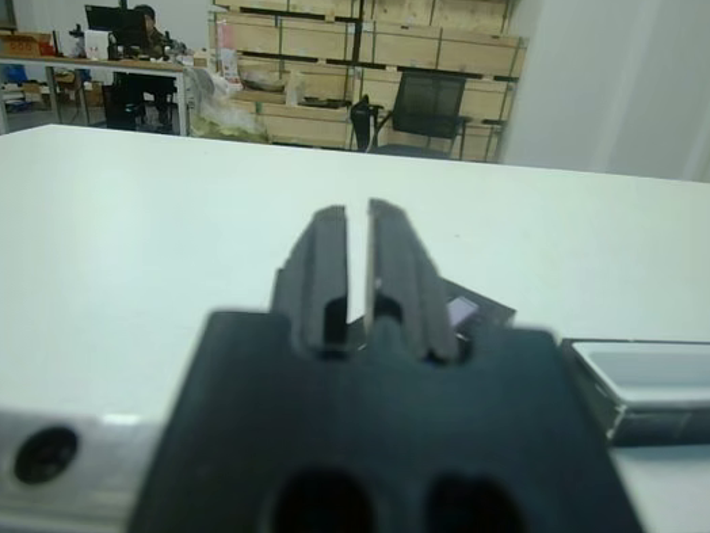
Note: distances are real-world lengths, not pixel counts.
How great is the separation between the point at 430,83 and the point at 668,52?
5.411ft

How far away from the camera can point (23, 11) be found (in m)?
3.561

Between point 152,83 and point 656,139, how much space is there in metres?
3.855

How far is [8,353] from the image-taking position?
20.7cm

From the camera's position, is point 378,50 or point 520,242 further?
point 378,50

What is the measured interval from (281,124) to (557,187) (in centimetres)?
280.9

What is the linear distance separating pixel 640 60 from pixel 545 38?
2.211 feet

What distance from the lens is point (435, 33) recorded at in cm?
299.3

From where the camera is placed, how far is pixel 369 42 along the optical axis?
3054mm

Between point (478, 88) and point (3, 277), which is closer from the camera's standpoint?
point (3, 277)

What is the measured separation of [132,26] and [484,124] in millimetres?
2831

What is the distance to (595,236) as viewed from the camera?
427mm

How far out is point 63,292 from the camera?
26.0 centimetres

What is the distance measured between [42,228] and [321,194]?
274 mm

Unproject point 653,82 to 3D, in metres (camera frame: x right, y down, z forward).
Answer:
(2.126, -1.311, 2.735)

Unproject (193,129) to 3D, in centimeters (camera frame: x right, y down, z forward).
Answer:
(-119.8, -101.4, 291.4)

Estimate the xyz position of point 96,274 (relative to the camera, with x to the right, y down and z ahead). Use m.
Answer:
(-0.181, 0.006, 0.281)

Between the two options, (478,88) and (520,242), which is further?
(478,88)

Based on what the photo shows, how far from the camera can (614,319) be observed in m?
0.282

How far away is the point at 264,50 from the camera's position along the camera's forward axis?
10.251 ft

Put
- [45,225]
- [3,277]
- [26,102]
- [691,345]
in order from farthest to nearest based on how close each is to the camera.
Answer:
1. [26,102]
2. [45,225]
3. [3,277]
4. [691,345]

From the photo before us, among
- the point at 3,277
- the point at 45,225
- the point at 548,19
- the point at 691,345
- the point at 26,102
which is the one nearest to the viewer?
the point at 691,345

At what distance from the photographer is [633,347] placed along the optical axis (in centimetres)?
21.1
